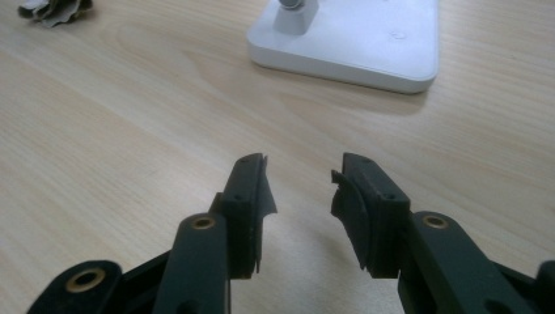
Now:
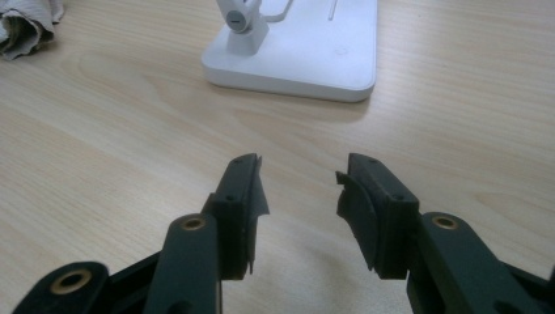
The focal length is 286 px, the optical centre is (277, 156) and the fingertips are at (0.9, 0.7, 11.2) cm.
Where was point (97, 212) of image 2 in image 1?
[138, 194]
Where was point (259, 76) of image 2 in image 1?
[308, 58]
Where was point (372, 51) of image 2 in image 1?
[433, 38]
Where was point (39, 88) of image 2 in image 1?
[78, 58]
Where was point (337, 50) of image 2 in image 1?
[393, 34]
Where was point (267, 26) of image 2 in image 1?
[317, 4]
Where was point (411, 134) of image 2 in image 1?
[474, 132]
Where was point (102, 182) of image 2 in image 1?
[143, 162]
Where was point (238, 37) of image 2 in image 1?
[288, 14]
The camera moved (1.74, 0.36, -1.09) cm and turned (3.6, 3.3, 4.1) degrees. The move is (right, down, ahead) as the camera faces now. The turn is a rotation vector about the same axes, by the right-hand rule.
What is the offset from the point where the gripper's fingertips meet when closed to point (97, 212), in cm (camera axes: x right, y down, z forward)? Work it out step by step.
Match in image 1: (138, 194)
Lens distortion: small
Corrected for the turn = (138, 194) rotated by (-3.6, -3.3, -4.1) degrees = (119, 225)
Shift in x = 119 - 97 = 22 px
Pixels from centre = 119 - 277 = -158 px
Depth = (focal length × move right - pixels from centre × move ahead) / shift = (286 × 1.74 - (-158) × (-1.09)) / 22 = (497.64 - 172.22) / 22 = 325.42 / 22 = 14.8 cm
Right of the camera = (x - centre x) × depth / focal length = (97 - 277) × 14.8 / 286 = -9.3 cm
Down from the camera = (y - centre y) × depth / focal length = (212 - 156) × 14.8 / 286 = 2.9 cm
From the fingertips = (right, down, depth) - fingertips = (-9.3, 2.9, 14.8) - (0.9, 0.7, 11.2) = (-10.2, 2.2, 3.6) cm
Between the fingers? no
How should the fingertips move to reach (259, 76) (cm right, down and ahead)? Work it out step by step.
Match in image 1: (308, 58)
Lens distortion: small
Corrected for the turn = (308, 58) rotated by (-3.6, -3.3, -4.1) degrees = (285, 77)
Shift in x = 285 - 259 = 26 px
Pixels from centre = 285 - 277 = 8 px
Depth = (focal length × move right - pixels from centre × move ahead) / shift = (286 × 1.74 - 8 × (-1.09)) / 26 = (497.64 - (-8.72)) / 26 = 506.36 / 26 = 19.5 cm
Right of the camera = (x - centre x) × depth / focal length = (259 - 277) × 19.5 / 286 = -1.2 cm
Down from the camera = (y - centre y) × depth / focal length = (76 - 156) × 19.5 / 286 = -5.5 cm
From the fingertips = (right, down, depth) - fingertips = (-1.2, -5.5, 19.5) - (0.9, 0.7, 11.2) = (-2.1, -6.2, 8.3) cm
Between the fingers? no
